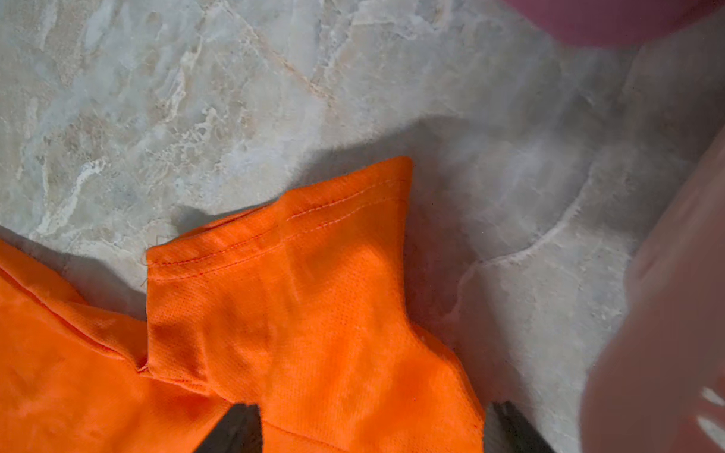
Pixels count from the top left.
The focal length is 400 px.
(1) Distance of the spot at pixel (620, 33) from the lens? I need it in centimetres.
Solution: 10.6 centimetres.
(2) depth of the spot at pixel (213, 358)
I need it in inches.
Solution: 7.5 inches.
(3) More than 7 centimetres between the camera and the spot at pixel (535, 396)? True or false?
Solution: True.
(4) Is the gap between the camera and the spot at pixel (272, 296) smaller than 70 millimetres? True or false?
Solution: False.
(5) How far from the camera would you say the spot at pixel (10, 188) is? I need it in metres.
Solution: 0.267 metres.
